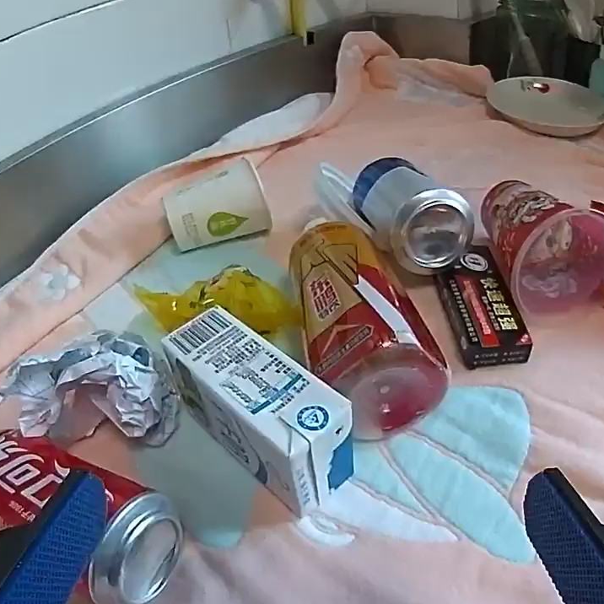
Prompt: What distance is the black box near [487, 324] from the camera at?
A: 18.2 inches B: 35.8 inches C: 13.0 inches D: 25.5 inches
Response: C

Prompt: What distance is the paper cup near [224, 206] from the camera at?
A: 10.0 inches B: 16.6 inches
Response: B

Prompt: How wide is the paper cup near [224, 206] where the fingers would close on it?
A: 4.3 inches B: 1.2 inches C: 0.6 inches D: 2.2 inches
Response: D

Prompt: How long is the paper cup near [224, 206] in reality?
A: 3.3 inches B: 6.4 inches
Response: A

